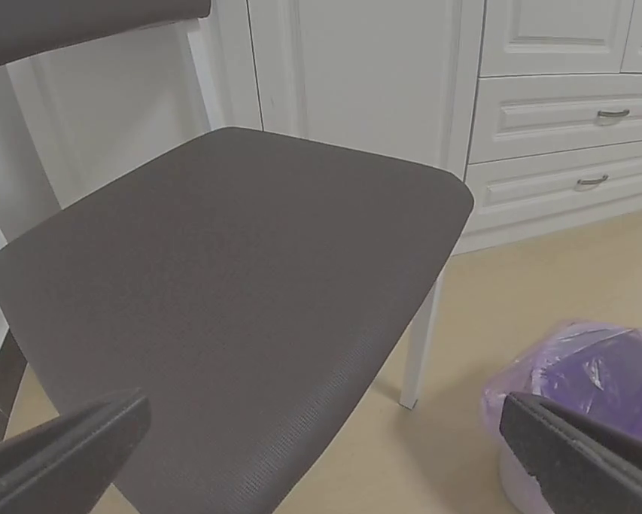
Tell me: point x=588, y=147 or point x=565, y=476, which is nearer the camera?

Point x=565, y=476.

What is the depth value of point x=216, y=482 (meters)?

Approx. 0.178 m.

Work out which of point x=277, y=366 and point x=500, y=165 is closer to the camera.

Point x=277, y=366.

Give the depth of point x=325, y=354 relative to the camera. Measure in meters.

Approx. 0.234 m.

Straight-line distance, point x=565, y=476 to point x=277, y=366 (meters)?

Approx. 0.180 m.

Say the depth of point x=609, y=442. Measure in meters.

Approx. 0.062 m.

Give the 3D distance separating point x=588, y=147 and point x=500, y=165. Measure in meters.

Approx. 0.263 m.

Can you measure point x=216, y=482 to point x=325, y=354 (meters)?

Approx. 0.094 m.

